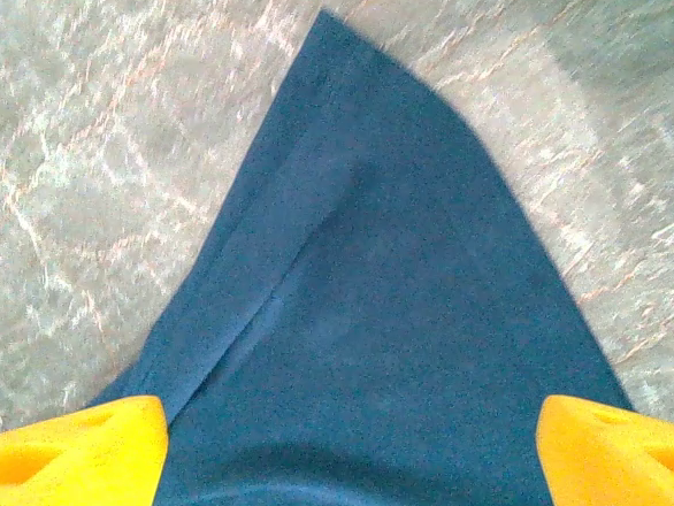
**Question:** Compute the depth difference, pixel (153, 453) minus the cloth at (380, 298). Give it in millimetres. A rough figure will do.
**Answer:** -90

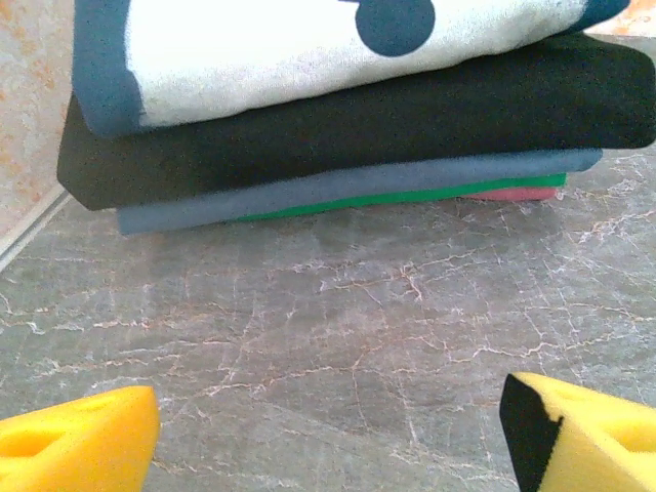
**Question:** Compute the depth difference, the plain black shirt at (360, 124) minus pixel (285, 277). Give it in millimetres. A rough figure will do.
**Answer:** -47

